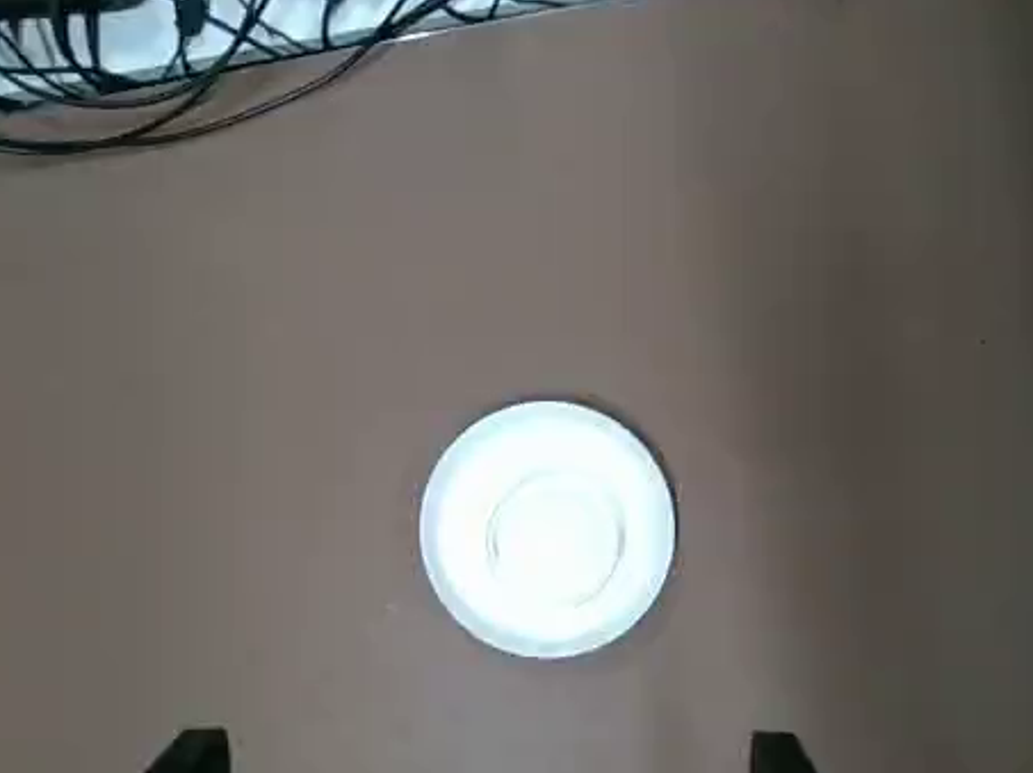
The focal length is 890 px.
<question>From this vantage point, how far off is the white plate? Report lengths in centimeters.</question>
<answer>65.7</answer>
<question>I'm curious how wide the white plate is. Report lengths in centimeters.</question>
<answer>18.6</answer>
